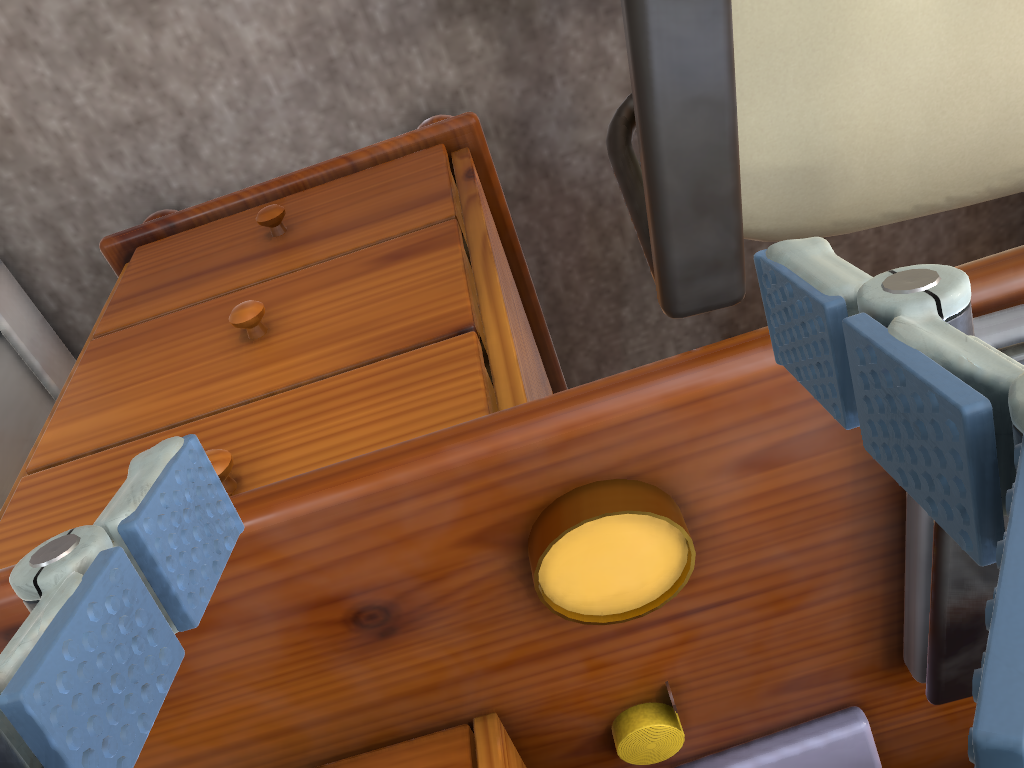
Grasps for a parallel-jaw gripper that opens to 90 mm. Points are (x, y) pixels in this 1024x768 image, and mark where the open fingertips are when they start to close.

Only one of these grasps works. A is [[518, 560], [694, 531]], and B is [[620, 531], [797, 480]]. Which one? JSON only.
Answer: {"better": "A", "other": "finger_hits_object"}

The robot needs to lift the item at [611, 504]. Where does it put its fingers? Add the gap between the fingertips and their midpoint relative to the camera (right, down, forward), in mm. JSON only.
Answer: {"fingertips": [[521, 567], [694, 519]], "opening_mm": 90, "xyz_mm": [48, 80, 436]}

